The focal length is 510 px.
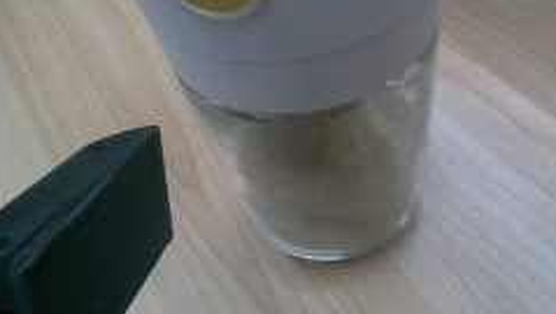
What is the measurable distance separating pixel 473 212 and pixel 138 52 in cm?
14.7

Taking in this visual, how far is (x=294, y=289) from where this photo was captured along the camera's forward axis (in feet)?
0.493

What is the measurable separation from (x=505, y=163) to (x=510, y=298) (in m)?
0.045

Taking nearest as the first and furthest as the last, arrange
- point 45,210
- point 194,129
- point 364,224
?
1. point 45,210
2. point 364,224
3. point 194,129

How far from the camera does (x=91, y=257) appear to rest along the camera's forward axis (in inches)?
2.84

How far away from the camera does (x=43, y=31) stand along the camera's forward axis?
22.9 centimetres

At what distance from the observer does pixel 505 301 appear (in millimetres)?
138

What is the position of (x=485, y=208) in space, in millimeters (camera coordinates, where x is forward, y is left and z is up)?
(153, -65, -16)

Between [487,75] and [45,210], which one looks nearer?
[45,210]

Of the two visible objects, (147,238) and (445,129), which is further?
(445,129)

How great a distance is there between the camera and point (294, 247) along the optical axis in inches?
5.84

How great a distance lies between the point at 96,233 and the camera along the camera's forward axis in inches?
2.84

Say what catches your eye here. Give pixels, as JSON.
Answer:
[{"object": "jar", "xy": [315, 40]}]

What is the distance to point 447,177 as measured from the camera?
162 mm

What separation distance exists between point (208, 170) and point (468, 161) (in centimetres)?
8.8

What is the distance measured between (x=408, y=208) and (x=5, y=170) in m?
0.137

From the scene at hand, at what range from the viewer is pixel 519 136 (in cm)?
16.5

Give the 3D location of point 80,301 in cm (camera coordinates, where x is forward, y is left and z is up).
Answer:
(7.1, 2.5, -1.8)
